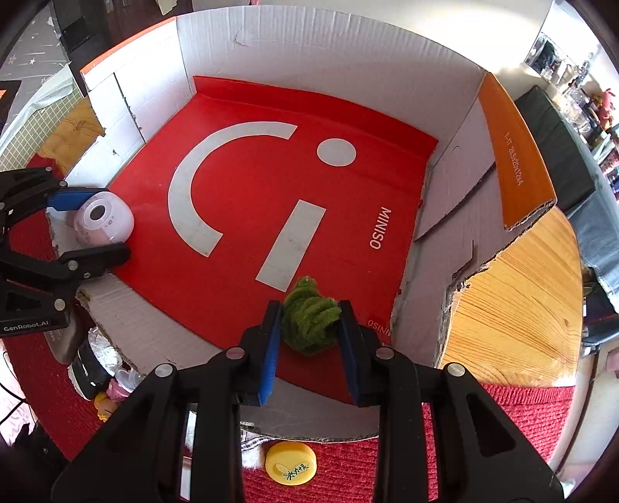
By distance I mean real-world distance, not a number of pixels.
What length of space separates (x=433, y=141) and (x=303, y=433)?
0.703 feet

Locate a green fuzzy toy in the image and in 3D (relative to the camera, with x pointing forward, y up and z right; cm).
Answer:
(309, 319), at (10.2, -3.1, 0.1)

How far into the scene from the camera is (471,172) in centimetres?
10.7

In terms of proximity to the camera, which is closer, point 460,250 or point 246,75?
point 460,250

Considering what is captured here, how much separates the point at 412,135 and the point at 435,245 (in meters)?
0.104

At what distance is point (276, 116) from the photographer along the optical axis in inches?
7.89

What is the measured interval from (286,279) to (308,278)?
24 millimetres

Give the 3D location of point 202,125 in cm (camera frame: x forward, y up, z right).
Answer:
(19.6, 12.0, -10.3)

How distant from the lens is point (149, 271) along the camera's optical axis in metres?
0.137

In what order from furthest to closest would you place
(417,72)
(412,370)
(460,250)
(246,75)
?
(246,75), (417,72), (460,250), (412,370)

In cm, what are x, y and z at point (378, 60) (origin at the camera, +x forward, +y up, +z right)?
(13.2, 14.0, 5.3)

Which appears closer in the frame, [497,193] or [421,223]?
[497,193]

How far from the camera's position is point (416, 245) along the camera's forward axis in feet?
0.510

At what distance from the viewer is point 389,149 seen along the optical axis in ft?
0.616

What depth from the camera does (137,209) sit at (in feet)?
0.515

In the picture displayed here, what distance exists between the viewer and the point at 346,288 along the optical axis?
14.2cm

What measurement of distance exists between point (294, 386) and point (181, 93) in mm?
293

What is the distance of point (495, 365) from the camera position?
13.0cm

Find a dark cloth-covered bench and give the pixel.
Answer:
[553,147]
